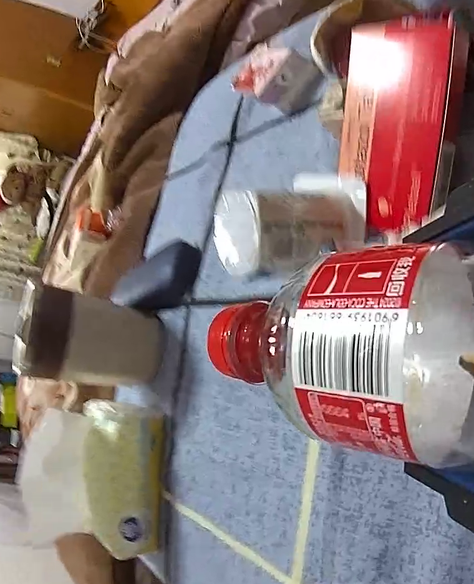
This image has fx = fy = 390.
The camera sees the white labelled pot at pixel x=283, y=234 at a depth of 17cm.
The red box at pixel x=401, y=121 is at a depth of 16cm.
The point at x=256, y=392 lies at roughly 24cm from the camera.
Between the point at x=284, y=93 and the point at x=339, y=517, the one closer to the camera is the point at x=339, y=517.
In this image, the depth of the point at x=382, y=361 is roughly 8cm.
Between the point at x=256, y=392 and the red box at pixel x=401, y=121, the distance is 18cm.
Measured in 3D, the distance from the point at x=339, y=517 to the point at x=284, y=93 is 30cm.
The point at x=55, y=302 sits 31cm from the camera.
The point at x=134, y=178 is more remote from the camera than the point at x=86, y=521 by 40cm.
